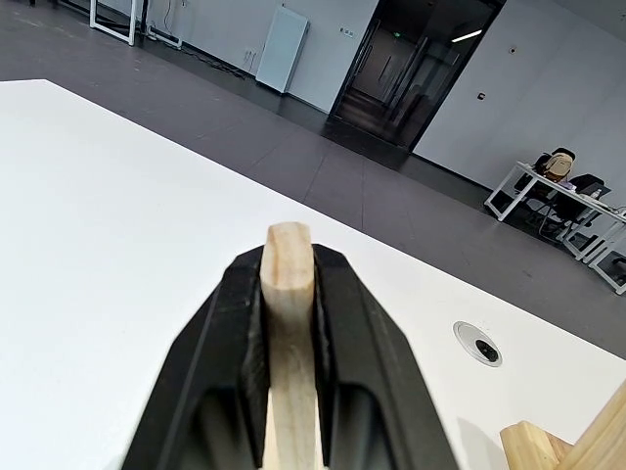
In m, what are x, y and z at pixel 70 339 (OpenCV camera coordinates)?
(-0.150, 0.058, 0.187)

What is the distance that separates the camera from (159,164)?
15.90 inches

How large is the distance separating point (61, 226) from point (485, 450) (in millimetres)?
395

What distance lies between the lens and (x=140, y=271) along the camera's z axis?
0.25 m

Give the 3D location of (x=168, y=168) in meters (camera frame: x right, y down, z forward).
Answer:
(-0.190, -0.106, 0.403)

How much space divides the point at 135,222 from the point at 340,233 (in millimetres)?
269

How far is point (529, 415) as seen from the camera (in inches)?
11.52

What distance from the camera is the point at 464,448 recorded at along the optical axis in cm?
22.7

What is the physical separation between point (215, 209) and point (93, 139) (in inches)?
7.46

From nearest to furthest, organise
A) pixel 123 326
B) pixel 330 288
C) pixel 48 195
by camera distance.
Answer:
pixel 330 288 < pixel 123 326 < pixel 48 195

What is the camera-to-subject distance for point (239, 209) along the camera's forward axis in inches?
15.50

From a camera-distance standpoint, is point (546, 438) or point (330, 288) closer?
point (330, 288)

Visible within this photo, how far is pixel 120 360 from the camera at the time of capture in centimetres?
18.9

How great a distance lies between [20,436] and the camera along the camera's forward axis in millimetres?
142

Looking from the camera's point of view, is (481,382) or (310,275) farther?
(481,382)

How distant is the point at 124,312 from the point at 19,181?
7.39 inches

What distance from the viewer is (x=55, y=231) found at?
0.25m

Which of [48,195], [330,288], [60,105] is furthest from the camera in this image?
[60,105]

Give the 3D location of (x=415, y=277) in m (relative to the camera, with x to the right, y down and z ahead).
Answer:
(0.154, 0.044, 0.430)

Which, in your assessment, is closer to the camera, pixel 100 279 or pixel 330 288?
pixel 330 288

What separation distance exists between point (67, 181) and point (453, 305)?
0.48m

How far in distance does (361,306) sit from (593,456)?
247 millimetres

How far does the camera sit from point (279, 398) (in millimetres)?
79
